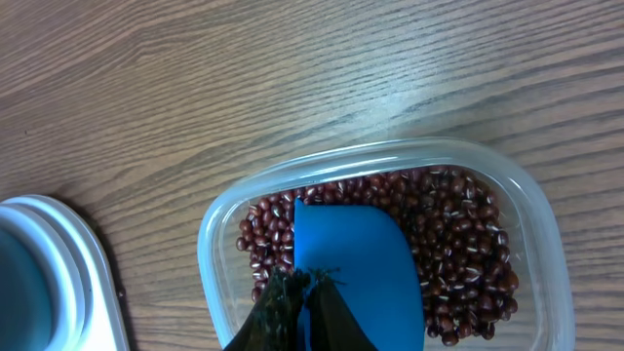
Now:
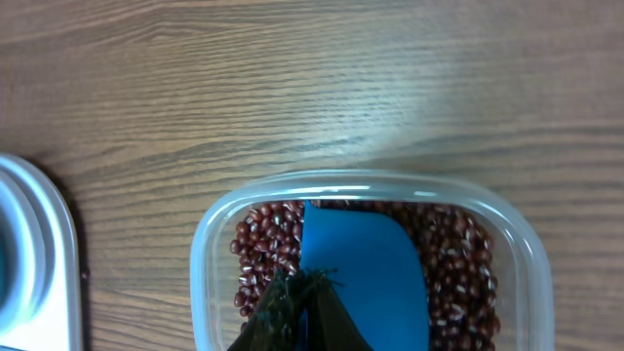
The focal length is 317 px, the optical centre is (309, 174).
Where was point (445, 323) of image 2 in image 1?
[462, 286]
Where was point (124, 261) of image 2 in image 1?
[153, 275]
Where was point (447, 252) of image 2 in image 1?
[451, 214]
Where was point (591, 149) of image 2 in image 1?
[595, 79]
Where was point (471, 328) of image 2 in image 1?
[489, 287]
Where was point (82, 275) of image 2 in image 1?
[119, 294]
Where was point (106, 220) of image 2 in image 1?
[130, 240]
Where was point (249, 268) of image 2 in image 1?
[257, 265]
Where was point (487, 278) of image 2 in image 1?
[497, 234]
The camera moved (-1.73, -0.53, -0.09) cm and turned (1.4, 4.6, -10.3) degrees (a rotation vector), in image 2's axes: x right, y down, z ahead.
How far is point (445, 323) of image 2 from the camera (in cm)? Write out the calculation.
Match in image 1: (462, 286)
Lens distortion: small
Corrected for the turn = (462, 286) rotated by (-1.4, -4.6, 10.3) degrees = (411, 314)
Shift in x = 411 - 445 = -34 px
Pixels from centre = 411 - 309 = 102 px
Depth = (focal length * move right - pixels from centre * move ahead) / shift = (317 * (-1.73) - 102 * (-0.09)) / (-34) = (-548.41 - (-9.18)) / (-34) = -539.23 / (-34) = 15.9 cm
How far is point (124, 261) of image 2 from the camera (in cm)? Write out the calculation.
Match in image 1: (153, 275)
Lens distortion: small
Corrected for the turn = (153, 275) rotated by (-1.4, -4.6, 10.3) degrees = (101, 255)
Shift in x = 101 - 124 = -23 px
Pixels from centre = 101 - 309 = -208 px
Depth = (focal length * move right - pixels from centre * move ahead) / shift = (317 * (-1.73) - (-208) * (-0.09)) / (-23) = (-548.41 - 18.72) / (-23) = -567.13 / (-23) = 24.7 cm
